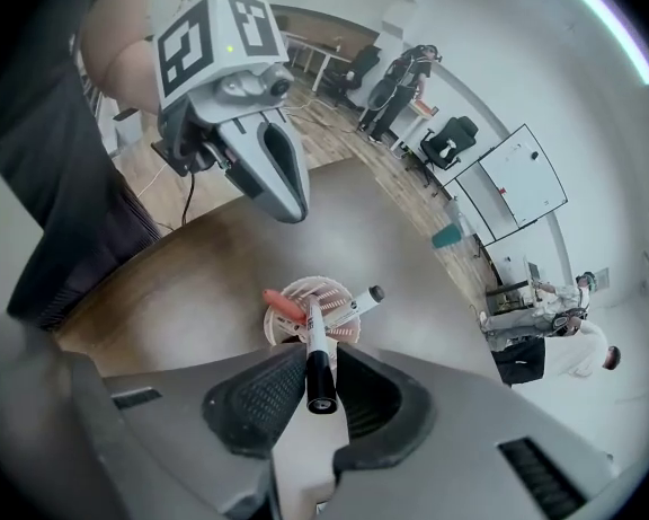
Operator: Estimate how far from the lens the marker @ 314,357 is.
Robot: 0.11 m.
Operator: How far away does the spot at 432,262 sit from the point where this was shot?
Robot: 0.41 m.
